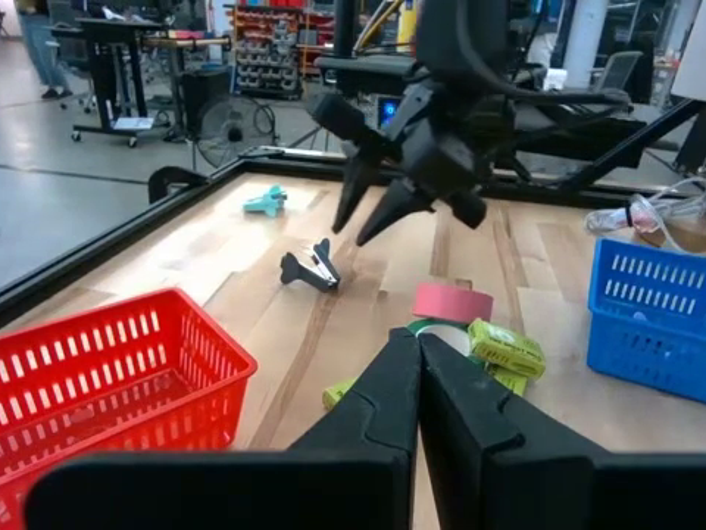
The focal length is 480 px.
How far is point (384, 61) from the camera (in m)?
1.074
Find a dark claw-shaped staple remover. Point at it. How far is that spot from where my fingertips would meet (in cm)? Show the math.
Where the fingertips would meet: at (417, 353), depth ≈ 11.0 cm
Dark claw-shaped staple remover: at (311, 271), depth ≈ 45.0 cm
Forward = object depth - fingertip depth = 45.0 - 11.0 = 34.0 cm
Right of the fingertips ≈ -6.9 cm
Down from the fingertips ≈ -1.7 cm
Straight-line distance = sqrt(forward^2 + right^2 + down^2) = sqrt(34.0^2 + (-6.9)^2 + (-1.7)^2) = 34.7 cm
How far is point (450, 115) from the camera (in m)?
0.380
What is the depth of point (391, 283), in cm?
47.3
